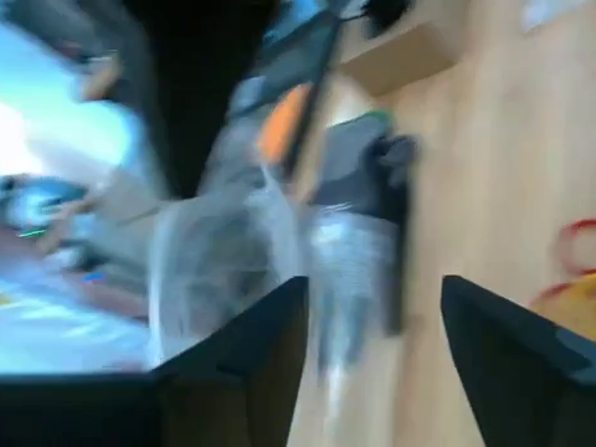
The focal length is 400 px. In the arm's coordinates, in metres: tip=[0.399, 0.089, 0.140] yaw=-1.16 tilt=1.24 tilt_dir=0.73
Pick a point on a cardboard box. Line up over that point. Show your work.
Cardboard box: at (388, 61)
Where the gripper would land: (561, 420)
Gap right in the picture: about -0.024 m
Gap up in the picture: about 0.306 m
Picture right, in the arm's axes = (cos(yaw), sin(yaw)) = (cos(-1.16), sin(-1.16)) = (0.399, -0.917)
Picture up, in the arm's axes = (-sin(yaw), cos(yaw)) = (0.917, 0.399)
Move = gap right * picture right + gap up * picture up = -0.024 * (0.399, -0.917) + 0.306 * (0.917, 0.399) = (0.271, 0.144) m
Goal = tip + move = (0.399, 0.089) + (0.271, 0.144) = (0.670, 0.233) m
Length of the move = sqrt(0.271^2 + 0.144^2) = 0.307 m
Lined up before moving (within 0.02 m)? 0.307 >= 0.02, so no
